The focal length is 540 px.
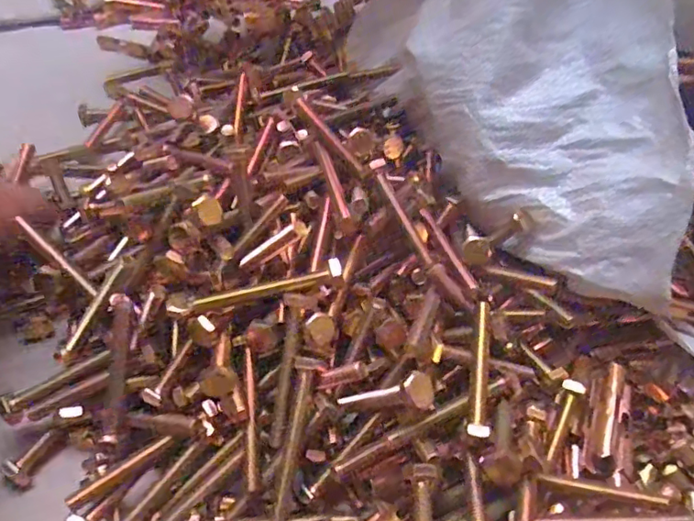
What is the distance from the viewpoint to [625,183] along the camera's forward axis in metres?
0.23

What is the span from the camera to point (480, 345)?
9.22 inches

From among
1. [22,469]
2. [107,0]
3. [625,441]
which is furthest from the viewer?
[107,0]

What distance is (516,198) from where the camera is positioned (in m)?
0.27

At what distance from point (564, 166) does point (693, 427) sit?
0.14 m

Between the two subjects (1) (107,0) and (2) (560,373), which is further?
(1) (107,0)

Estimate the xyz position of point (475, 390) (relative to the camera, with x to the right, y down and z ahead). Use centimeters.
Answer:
(5.4, 5.4, 22.2)

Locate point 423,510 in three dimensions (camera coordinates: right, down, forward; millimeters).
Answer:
(28, 91, 196)

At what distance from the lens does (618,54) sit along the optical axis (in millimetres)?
245

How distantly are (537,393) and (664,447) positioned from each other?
0.06 m

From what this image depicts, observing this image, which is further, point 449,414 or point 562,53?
point 562,53

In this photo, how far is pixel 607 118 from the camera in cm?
24.8

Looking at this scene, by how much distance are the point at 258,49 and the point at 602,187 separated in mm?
332

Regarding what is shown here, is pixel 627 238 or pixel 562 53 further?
pixel 562 53

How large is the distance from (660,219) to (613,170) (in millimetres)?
31

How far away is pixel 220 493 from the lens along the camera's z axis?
23.2 centimetres

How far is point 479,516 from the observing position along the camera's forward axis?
0.20 metres

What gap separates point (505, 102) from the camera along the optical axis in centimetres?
25.9

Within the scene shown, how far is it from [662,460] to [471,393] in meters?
0.09

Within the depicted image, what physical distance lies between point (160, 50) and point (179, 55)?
1.7cm

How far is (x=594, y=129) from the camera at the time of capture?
25.1 cm

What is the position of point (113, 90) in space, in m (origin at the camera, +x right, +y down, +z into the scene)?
(-0.178, -0.130, 0.425)

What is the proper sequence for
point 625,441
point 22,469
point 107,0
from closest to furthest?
point 625,441 < point 22,469 < point 107,0
